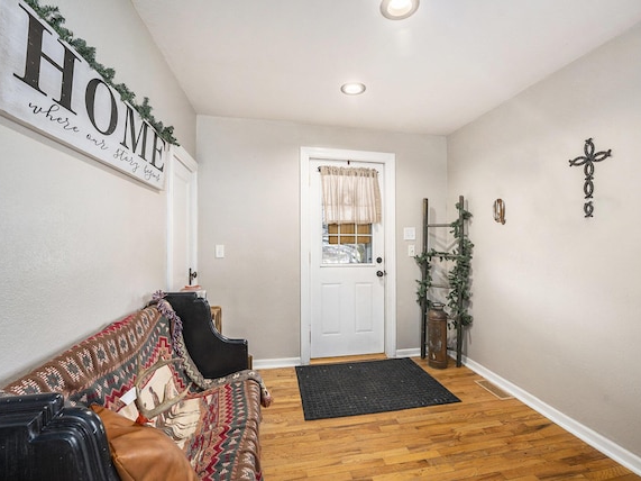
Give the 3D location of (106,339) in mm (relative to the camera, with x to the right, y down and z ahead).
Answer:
(-798, 370, 1128)

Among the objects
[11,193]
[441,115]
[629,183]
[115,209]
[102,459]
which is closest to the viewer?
[102,459]

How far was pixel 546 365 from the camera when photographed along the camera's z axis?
7.09 feet

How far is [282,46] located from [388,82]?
0.87 m

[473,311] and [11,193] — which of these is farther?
[473,311]

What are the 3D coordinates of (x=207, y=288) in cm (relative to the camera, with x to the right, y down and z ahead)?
(-110, 46, 292)

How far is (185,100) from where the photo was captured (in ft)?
8.36

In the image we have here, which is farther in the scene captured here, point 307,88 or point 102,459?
point 307,88

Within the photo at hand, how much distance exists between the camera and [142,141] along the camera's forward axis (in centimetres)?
157

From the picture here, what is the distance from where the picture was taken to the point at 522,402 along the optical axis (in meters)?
2.31

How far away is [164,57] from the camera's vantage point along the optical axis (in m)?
2.02

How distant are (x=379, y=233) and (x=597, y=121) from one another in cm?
196

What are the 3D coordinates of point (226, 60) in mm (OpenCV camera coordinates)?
(-641, -1234, 2041)

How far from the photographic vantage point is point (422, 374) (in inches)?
110

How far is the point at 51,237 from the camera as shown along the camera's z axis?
991mm

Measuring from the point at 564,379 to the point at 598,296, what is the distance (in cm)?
66

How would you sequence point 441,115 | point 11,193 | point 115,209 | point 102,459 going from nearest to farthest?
point 102,459 → point 11,193 → point 115,209 → point 441,115

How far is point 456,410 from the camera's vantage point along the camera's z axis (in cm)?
221

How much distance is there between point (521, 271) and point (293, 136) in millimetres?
2450

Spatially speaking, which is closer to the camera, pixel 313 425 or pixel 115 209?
pixel 115 209

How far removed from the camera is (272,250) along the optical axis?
3.03m

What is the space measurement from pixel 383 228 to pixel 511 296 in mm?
1374

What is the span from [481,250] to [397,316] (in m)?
1.10
